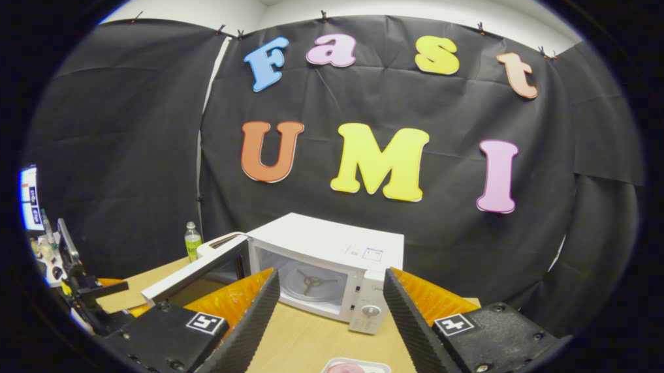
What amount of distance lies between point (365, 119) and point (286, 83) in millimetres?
423

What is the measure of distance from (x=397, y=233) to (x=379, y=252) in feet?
1.003

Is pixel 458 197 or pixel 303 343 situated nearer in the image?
pixel 303 343

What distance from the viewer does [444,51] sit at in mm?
628

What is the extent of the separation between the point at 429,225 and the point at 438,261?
0.183 m

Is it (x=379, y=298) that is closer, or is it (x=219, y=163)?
(x=379, y=298)

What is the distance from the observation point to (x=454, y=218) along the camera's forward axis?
0.695 meters

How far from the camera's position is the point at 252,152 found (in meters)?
0.912

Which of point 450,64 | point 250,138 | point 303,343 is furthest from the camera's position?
point 250,138

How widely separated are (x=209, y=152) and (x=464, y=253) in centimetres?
127.7

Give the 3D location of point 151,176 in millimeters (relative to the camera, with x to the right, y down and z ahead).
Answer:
(-827, -60, 687)

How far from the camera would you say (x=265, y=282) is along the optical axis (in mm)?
119

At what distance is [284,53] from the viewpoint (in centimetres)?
83.8

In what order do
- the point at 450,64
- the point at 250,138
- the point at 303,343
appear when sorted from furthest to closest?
the point at 250,138 → the point at 450,64 → the point at 303,343

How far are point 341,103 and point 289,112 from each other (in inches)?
9.05

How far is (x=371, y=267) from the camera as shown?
424 mm

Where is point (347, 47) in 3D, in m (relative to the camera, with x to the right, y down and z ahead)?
(0.074, -0.727, 0.761)

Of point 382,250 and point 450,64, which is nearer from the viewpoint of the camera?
point 382,250

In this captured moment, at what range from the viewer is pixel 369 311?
15.38 inches

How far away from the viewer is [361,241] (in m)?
0.572

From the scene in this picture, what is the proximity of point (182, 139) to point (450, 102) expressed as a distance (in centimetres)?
116.8

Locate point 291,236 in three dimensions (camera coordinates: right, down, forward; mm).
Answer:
(-111, 155, 549)

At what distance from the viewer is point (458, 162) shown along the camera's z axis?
0.681 meters
